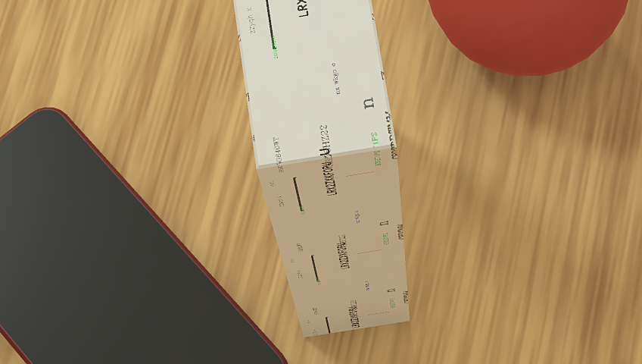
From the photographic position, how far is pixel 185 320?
651mm

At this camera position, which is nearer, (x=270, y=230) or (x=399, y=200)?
(x=399, y=200)

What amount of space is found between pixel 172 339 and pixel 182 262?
3.2 centimetres

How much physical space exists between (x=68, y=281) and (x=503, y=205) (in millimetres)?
174

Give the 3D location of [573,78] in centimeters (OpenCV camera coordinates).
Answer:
(10.3, -4.2, 68.7)

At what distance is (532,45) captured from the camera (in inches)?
25.11

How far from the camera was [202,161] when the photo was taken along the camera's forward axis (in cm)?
68.5

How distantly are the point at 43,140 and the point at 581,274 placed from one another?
22.2 cm

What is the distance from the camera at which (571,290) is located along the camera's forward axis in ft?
2.144

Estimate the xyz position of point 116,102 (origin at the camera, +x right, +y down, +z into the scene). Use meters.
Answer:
(-0.084, -0.033, 0.697)

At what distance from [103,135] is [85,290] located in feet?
0.229

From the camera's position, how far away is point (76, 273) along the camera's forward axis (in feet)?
2.171

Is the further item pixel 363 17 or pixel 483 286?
pixel 483 286

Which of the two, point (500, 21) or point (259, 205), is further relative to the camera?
point (259, 205)

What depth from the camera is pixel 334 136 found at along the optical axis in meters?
0.495

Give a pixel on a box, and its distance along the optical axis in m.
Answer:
[326, 158], 0.494 m

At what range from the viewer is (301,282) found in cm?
59.3

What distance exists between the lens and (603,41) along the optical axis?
65.4 centimetres
